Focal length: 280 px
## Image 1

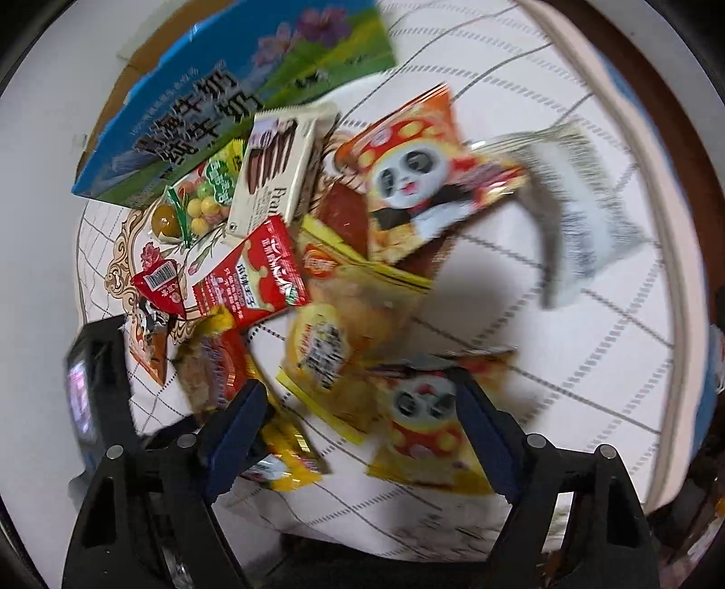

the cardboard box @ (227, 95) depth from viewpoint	14.9 centimetres.
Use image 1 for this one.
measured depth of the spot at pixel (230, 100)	15.5 centimetres.
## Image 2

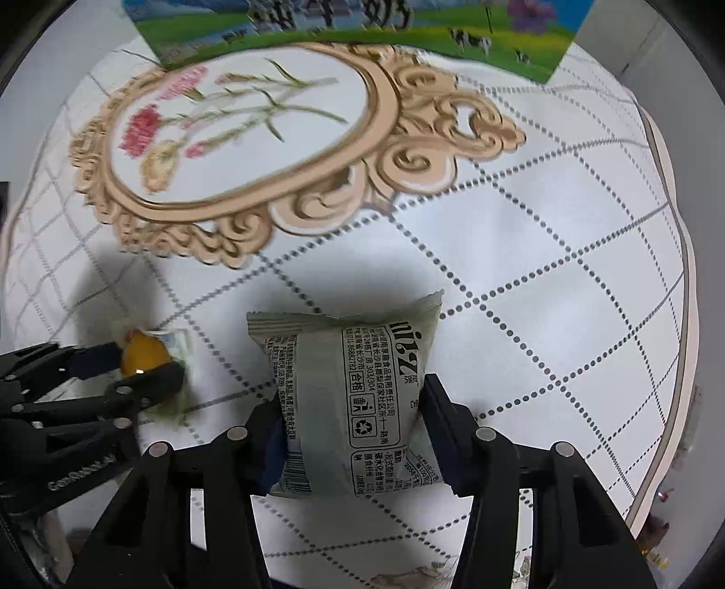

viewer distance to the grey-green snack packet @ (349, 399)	9.5 centimetres.
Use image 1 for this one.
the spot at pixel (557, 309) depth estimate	12.4 centimetres.
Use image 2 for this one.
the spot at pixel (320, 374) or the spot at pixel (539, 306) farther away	The spot at pixel (539, 306).
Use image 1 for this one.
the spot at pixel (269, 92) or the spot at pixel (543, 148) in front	The spot at pixel (543, 148).
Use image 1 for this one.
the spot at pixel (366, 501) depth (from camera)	17.8 centimetres.
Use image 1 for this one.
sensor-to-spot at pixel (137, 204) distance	24.4 centimetres.
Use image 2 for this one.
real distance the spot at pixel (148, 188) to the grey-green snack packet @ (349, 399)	24.8 centimetres.
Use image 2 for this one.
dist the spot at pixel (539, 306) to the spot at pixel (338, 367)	12.4 centimetres.
